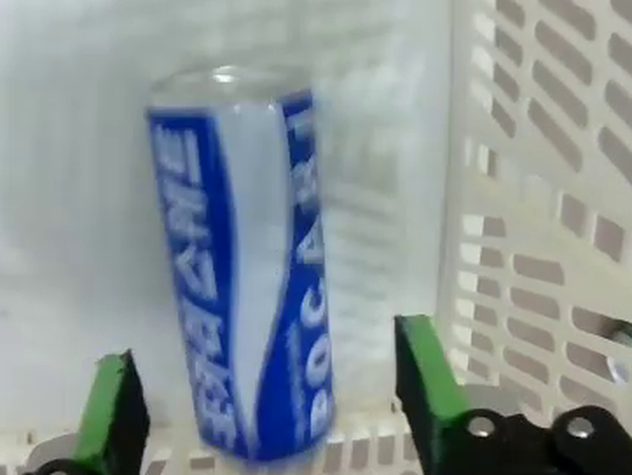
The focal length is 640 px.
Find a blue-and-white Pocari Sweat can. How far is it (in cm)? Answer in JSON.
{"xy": [240, 254], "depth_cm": 18.8}
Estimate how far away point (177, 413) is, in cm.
25.7
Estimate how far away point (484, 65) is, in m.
0.20
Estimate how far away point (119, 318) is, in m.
0.24
